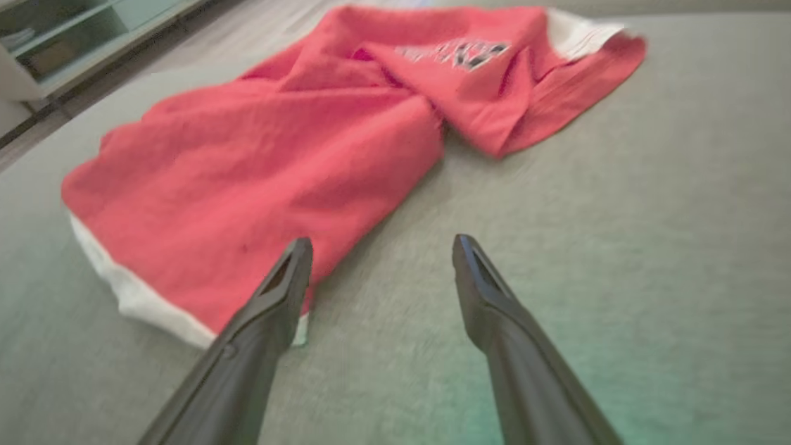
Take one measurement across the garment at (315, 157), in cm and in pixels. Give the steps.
Real size ≈ 31.6 cm
Edges: (107, 281), (561, 12)
Size in the image = √((561 − 107)² + (281 − 12)²) = 528 px
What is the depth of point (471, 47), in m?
0.21
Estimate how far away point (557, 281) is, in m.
0.13
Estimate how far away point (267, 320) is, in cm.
8.1
